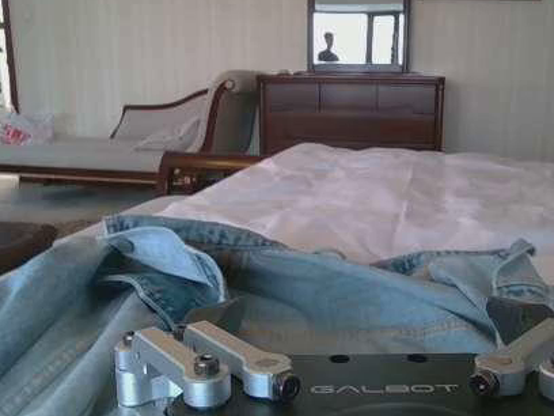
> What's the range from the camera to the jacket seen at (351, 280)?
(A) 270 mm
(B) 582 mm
B
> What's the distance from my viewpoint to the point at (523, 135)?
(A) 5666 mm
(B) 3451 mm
B
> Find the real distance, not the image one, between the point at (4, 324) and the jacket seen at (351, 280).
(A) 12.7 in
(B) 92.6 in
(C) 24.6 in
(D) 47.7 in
A
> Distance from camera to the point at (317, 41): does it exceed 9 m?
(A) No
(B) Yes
A
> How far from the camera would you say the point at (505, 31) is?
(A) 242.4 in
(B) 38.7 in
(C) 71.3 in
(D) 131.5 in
D
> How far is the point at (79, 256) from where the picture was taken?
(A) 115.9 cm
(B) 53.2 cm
B
